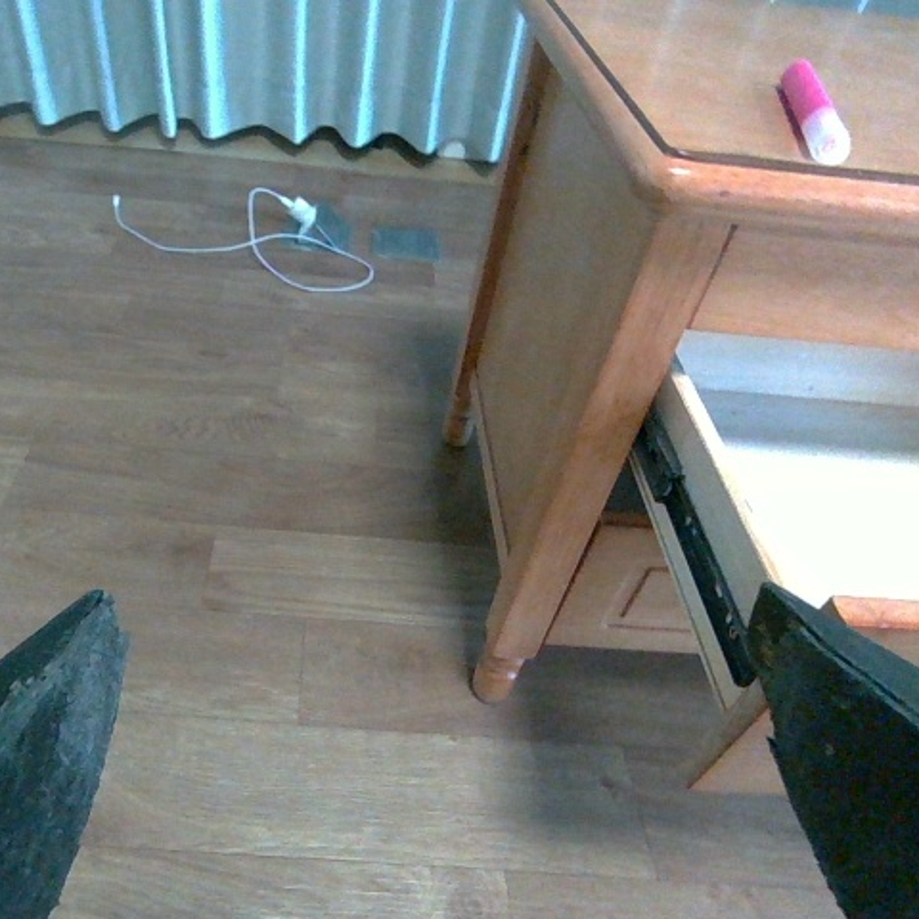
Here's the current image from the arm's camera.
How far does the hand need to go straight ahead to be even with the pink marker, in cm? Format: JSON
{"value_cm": 29.3}
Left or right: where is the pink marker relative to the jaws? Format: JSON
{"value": "right"}
